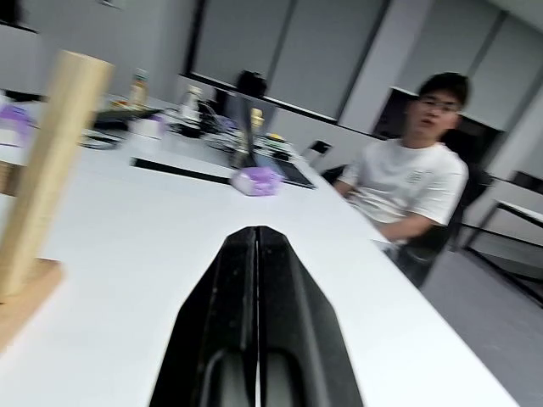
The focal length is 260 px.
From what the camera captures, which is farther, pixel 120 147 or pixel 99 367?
pixel 120 147

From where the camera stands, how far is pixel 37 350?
21.3cm

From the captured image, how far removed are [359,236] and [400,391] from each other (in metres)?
0.41

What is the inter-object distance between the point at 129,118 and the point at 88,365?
80.1 cm

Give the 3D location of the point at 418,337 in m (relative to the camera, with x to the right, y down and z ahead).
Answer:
(0.223, 0.172, 0.373)

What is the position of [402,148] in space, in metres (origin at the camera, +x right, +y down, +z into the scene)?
(0.574, -0.291, 1.071)

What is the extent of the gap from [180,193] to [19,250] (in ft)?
1.26

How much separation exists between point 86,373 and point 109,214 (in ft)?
0.91

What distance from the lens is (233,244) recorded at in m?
0.08

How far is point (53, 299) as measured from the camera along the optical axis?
0.856 ft

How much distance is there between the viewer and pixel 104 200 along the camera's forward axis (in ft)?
1.51

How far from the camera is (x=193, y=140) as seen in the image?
1092 millimetres

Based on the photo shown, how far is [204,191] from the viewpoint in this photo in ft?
2.08

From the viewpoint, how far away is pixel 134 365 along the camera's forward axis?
22.8 cm

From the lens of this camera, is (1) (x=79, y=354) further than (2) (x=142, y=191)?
No

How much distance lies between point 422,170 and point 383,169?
149mm

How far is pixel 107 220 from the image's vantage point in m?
0.41

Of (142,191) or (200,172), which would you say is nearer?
(142,191)

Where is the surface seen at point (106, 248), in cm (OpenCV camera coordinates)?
(-21.4, 4.0, 35.3)

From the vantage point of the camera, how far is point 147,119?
0.90m

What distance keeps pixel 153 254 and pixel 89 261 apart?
7.6cm

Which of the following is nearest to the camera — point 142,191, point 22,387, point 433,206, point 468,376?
point 22,387

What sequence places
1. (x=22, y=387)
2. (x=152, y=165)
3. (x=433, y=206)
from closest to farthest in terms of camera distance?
(x=22, y=387), (x=152, y=165), (x=433, y=206)
